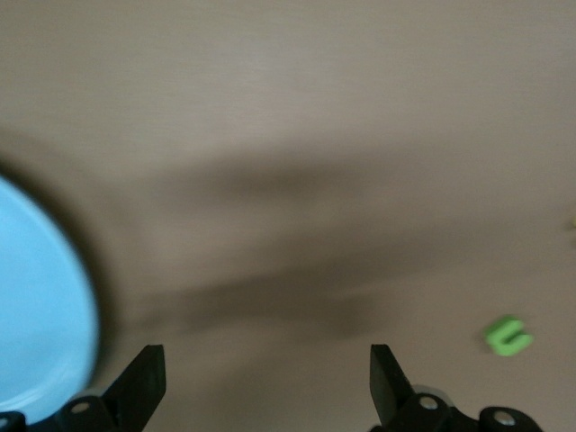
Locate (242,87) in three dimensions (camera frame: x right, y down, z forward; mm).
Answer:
(-27, -74, 194)

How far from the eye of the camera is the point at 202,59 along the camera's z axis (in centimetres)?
18.9

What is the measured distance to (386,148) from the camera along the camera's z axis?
20.7 centimetres

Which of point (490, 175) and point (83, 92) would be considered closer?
point (83, 92)

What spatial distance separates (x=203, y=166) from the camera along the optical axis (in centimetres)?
20.2

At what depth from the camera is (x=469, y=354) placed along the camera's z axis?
0.245 meters

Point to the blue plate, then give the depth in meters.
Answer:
[36,307], 0.206 meters

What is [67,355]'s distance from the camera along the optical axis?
0.688ft

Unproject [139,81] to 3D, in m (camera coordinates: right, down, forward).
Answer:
(-0.083, -0.076, 0.189)

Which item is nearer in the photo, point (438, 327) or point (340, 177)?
point (340, 177)

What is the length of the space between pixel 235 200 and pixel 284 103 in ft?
0.206

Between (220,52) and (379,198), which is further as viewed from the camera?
(379,198)

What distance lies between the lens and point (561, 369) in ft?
0.832

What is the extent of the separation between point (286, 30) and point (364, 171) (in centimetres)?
9.0

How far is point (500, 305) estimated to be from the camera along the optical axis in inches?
9.35

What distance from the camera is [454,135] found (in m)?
0.208

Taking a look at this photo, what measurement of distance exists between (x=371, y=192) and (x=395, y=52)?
80 mm

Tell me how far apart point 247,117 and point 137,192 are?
0.078 meters
